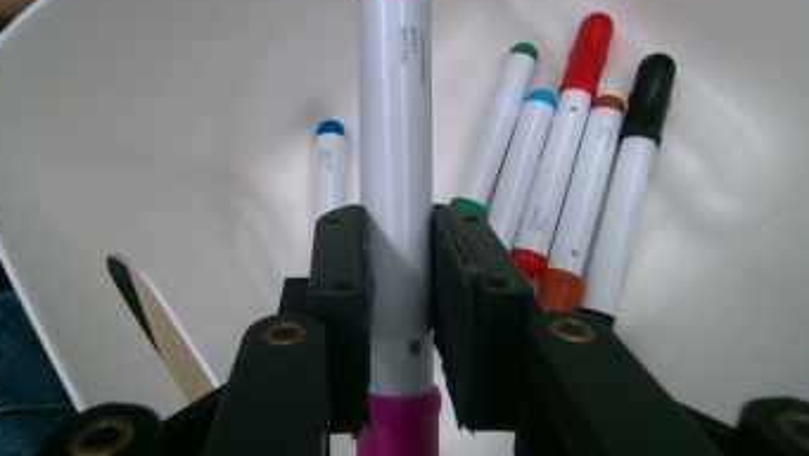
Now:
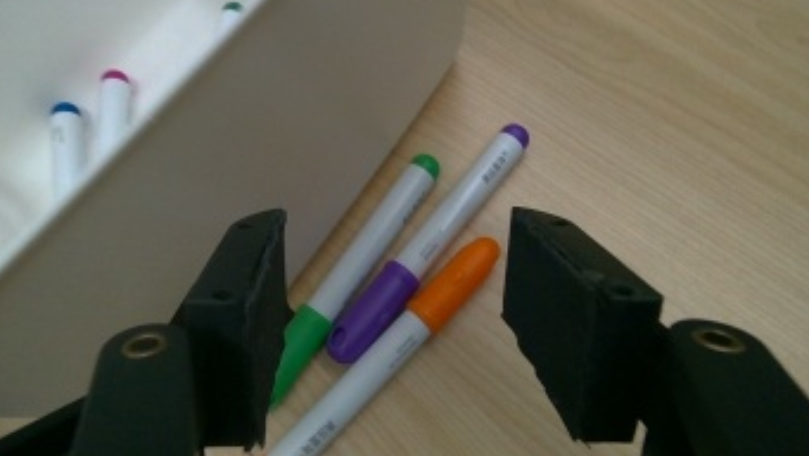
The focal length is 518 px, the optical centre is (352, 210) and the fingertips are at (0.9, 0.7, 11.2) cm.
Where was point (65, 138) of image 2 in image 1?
[332, 165]
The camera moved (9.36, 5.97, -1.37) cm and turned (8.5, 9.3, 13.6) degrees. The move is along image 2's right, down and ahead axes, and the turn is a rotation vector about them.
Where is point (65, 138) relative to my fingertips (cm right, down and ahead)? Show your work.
Same point in image 1: (332, 165)
Lens distortion: small
Without the rotation = (332, 165) rotated by (-8.5, -9.3, -13.6) degrees = (246, 258)
Shift in x = 246 - 65 = 181 px
Pixels from centre = 246 - 352 = -106 px
Depth = (focal length * move right - pixels from centre * move ahead) / shift = (518 * 9.36 - (-106) * (-1.37)) / 181 = (4848.48 - 145.22) / 181 = 4703.26 / 181 = 26.0 cm
Right of the camera ≈ -14.6 cm
Down from the camera ≈ -3.6 cm
From the fingertips = (right, down, depth) - fingertips = (-14.6, -3.6, 26.0) - (0.9, 0.7, 11.2) = (-15.5, -4.3, 14.8) cm
Between the fingers? no
